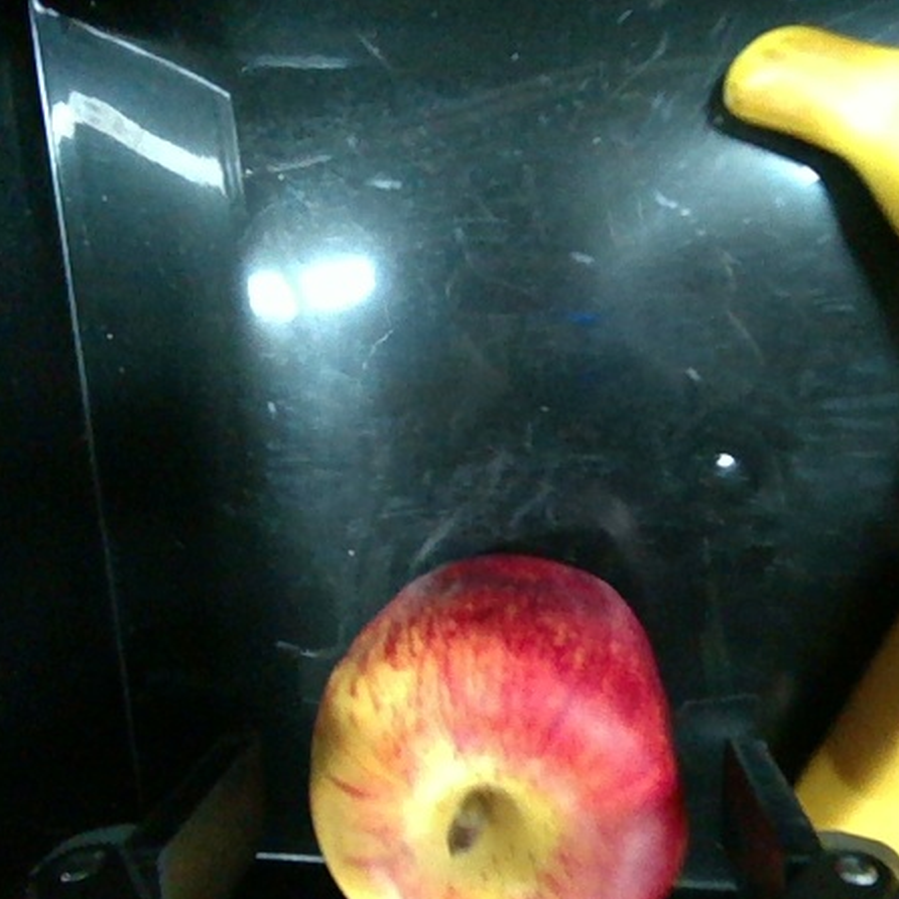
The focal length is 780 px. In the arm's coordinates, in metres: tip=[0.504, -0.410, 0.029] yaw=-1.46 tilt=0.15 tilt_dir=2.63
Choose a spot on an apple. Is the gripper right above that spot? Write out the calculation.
Apple: at (496, 758)
Going straight down, the gripper lands at: (493, 781)
Offset right in the image ≈ 0.006 m
Offset up in the image ≈ 0.027 m
Image right, in the arm's axes = (cos(yaw), sin(yaw)) = (cos(-1.46), sin(-1.46)) = (0.111, -0.994)
Image up, in the arm's axes = (-sin(yaw), cos(yaw)) = (0.994, 0.111)
Move = offset right * image right + offset up * image up = 0.006 * (0.111, -0.994) + 0.027 * (0.994, 0.111) = (0.028, -0.003) m
Goal = tip + move = (0.504, -0.410) + (0.028, -0.003) = (0.532, -0.413) m
Length of the move = sqrt(0.028^2 + (-0.003)^2) = 0.028 m
Lined up (within 0.02 m)? 0.028 >= 0.02, so no
